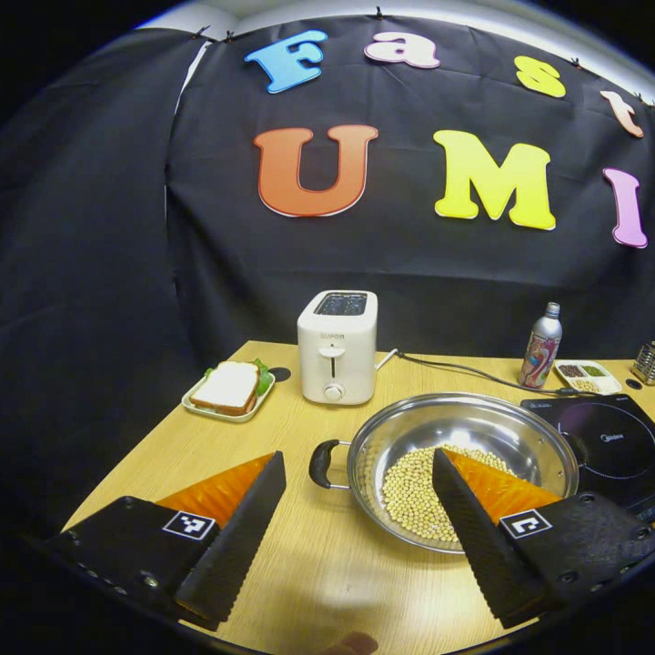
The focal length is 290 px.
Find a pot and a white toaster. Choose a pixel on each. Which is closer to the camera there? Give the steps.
Pot: at (433, 419), depth ≈ 35.9 cm
White toaster: at (336, 321), depth ≈ 41.7 cm
Comparison: 35.9 < 41.7
Answer: pot
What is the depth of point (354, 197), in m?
0.610
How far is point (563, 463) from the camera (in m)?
0.243
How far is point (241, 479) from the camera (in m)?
0.106
